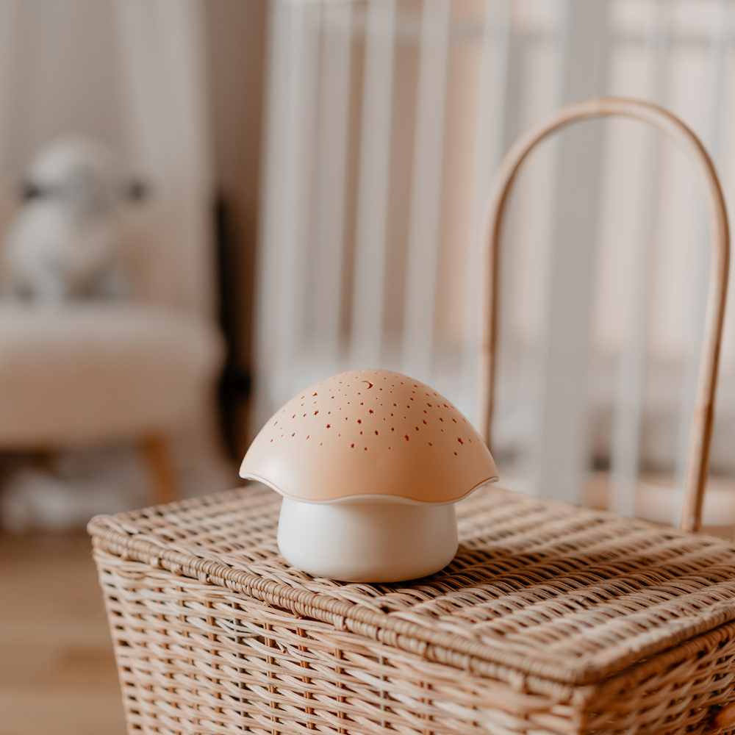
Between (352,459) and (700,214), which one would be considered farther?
(700,214)

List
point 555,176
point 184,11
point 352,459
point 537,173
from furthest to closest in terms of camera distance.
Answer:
1. point 184,11
2. point 537,173
3. point 555,176
4. point 352,459

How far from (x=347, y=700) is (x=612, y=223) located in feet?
5.11

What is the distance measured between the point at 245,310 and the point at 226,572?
5.43 feet

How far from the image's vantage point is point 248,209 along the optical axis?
2.17 m

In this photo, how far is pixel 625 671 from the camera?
449mm

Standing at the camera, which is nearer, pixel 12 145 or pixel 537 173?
pixel 537 173

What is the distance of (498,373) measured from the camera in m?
1.53

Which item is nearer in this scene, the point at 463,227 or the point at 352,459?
the point at 352,459

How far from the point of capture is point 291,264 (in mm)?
1596

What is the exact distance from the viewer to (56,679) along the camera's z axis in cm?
105

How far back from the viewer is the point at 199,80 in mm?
1922

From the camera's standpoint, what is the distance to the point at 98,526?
65cm

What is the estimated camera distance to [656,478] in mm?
1459

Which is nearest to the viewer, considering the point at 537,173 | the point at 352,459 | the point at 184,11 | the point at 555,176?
the point at 352,459

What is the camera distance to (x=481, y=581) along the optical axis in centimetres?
57

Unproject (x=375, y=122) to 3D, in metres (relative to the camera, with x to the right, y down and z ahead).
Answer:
(0.02, -0.49, 1.65)

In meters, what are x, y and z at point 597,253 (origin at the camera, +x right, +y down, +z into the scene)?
(0.36, -0.18, 1.27)

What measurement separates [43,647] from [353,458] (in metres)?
0.83

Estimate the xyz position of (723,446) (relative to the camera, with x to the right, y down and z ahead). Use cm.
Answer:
(62, 14, 143)

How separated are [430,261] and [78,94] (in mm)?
936

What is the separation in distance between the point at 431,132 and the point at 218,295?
74cm

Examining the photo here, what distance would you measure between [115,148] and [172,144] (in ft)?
0.62
